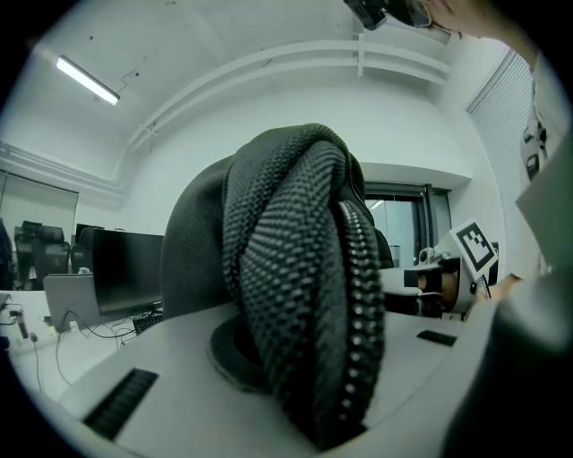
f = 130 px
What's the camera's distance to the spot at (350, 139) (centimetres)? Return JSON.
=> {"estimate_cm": 87.1}
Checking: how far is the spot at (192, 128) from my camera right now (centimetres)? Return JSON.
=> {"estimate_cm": 138.7}
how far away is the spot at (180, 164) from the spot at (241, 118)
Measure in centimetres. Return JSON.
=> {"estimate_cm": 91.5}
